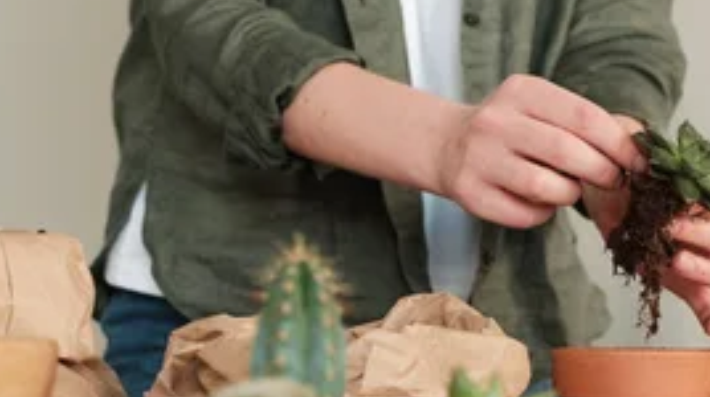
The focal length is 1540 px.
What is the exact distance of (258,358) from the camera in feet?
2.01

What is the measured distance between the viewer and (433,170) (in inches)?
41.0

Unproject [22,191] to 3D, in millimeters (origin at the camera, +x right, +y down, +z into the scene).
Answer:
(-441, -9, 2028)

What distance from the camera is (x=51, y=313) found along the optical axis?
91cm

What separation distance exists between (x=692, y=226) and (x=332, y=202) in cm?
35

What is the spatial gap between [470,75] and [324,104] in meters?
0.27

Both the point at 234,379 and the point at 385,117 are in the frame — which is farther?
the point at 385,117

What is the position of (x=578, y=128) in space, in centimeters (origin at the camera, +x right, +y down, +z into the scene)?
(14, -4, 98)

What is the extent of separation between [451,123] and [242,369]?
0.84ft

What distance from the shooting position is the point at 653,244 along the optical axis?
104cm

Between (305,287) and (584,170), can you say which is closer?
(305,287)

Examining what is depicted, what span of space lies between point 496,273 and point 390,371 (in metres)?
0.48

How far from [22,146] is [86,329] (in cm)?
113

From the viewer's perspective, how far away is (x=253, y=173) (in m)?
1.28

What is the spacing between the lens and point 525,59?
4.38 ft

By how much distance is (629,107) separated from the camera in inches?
49.2

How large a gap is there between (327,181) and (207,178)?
0.10 metres

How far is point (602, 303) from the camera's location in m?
1.42

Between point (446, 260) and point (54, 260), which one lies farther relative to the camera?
point (446, 260)

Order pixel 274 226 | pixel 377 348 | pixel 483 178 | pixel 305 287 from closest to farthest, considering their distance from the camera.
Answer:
pixel 305 287 < pixel 377 348 < pixel 483 178 < pixel 274 226

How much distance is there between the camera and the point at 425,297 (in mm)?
981

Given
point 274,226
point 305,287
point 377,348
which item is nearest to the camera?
point 305,287

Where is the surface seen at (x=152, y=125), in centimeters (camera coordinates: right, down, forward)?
(-17, -6, 131)
